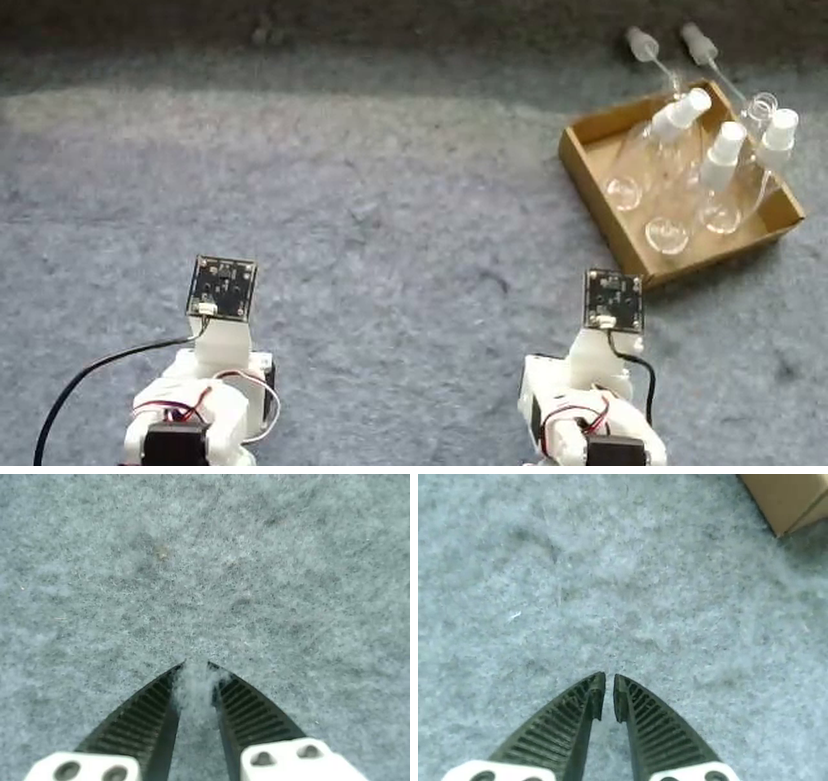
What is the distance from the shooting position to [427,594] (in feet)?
0.485

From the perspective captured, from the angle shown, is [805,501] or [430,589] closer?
[805,501]

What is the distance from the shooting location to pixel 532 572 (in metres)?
0.147

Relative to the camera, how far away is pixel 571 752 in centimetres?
8.3

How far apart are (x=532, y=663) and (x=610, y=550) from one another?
0.221 ft

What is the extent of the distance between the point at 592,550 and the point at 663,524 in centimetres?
3.8

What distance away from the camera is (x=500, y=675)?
13.9 centimetres

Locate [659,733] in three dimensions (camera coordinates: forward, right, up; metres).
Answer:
(0.092, 0.009, -0.034)

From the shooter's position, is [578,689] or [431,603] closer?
[578,689]

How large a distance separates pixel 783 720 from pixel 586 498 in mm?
144

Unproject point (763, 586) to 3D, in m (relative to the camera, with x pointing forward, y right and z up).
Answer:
(0.139, 0.064, 0.020)

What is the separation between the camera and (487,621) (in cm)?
14.4

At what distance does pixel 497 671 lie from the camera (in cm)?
14.0

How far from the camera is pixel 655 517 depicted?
0.147m

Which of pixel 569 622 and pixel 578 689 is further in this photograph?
pixel 569 622

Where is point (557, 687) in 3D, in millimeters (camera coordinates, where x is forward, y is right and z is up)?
(137, -35, -28)

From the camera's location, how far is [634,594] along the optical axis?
0.466ft

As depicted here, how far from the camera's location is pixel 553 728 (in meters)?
0.092

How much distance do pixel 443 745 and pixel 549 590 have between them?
8.8 centimetres

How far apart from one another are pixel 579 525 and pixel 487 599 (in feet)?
0.197

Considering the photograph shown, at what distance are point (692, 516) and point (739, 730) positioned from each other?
10.6cm
